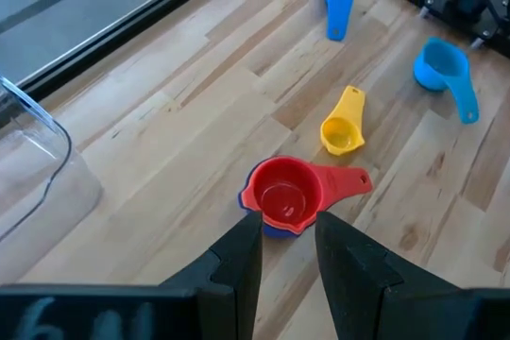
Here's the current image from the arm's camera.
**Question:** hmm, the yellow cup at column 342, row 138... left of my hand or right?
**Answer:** With respect to the fingers, the yellow cup at column 342, row 138 is located on the right.

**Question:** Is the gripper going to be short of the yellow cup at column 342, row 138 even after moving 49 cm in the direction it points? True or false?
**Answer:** false

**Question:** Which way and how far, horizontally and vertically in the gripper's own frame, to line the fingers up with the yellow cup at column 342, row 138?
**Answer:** The in-plane displacement from the gripper axis to the yellow cup at column 342, row 138 amounts to 9.2 cm to the right and 4.2 cm down.

